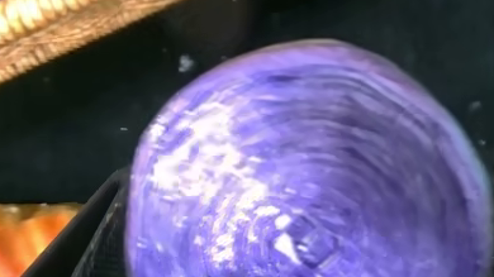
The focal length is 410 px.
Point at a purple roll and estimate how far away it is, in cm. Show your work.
Location: (309, 233)
Endpoints: (128, 215), (493, 215)
Apparent span = 493 - 128 = 365 px
True span ≈ 6.1 cm
Distance from the camera = focal length * true span / apparent span = 410 * 6.1 / 365 = 6.9 cm
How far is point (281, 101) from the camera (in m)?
0.061
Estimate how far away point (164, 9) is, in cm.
15.9
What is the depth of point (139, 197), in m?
0.064
